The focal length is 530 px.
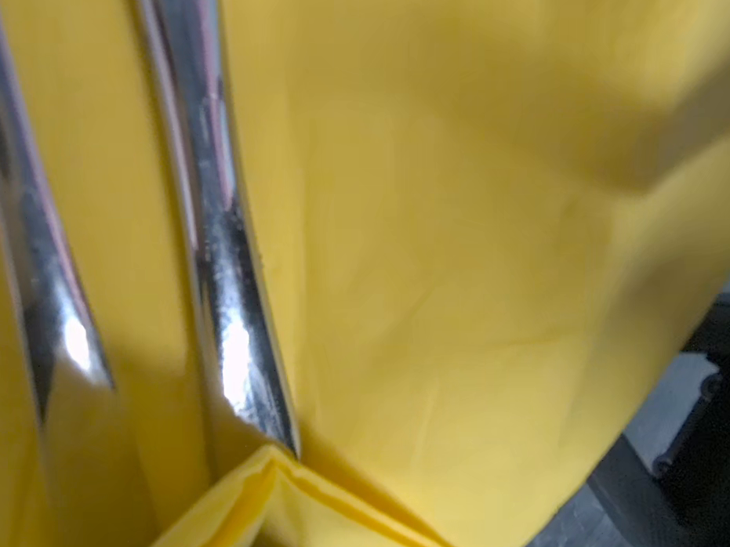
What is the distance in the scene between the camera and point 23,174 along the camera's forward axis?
0.055 metres

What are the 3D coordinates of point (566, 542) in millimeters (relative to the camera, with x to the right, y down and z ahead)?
(71, 92, 205)

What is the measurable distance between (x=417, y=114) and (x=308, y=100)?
1.6 cm

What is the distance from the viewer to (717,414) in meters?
0.129

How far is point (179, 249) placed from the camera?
0.231 ft

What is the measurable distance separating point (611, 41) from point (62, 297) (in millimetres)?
85

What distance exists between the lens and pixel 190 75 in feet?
0.211

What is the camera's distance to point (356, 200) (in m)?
0.082

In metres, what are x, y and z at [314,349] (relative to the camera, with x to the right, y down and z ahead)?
(-0.009, 0.012, 0.088)

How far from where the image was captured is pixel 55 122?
57 mm

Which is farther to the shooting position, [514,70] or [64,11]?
[514,70]

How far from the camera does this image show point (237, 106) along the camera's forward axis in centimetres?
6.9

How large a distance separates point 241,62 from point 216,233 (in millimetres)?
21

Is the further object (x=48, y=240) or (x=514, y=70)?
(x=514, y=70)

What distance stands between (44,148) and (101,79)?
0.010 metres

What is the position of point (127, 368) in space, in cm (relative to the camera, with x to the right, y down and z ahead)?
(-3.4, 1.3, 6.9)

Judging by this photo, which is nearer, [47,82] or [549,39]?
[47,82]

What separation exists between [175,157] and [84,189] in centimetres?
1.2

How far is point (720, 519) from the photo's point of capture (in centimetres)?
12.9

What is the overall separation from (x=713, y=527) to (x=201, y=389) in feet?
0.387

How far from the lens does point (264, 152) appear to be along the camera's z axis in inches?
2.88
